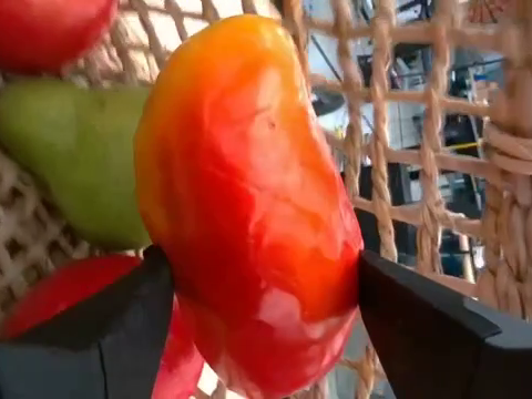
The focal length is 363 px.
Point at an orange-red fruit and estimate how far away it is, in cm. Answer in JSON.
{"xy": [248, 199], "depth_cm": 8.4}
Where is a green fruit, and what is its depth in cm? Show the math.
Position in the image: (65, 150)
Opposite edges: (69, 82), (70, 225)
Span in the image = sqrt((70 - 69)^2 + (225 - 82)^2) = 143 px
Real span: about 6.6 cm
Depth = focal length * real span / span in the image = 363 * 6.6 / 143 = 16.8 cm
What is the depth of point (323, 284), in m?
0.09
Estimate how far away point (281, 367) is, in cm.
9.4
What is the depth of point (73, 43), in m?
0.15
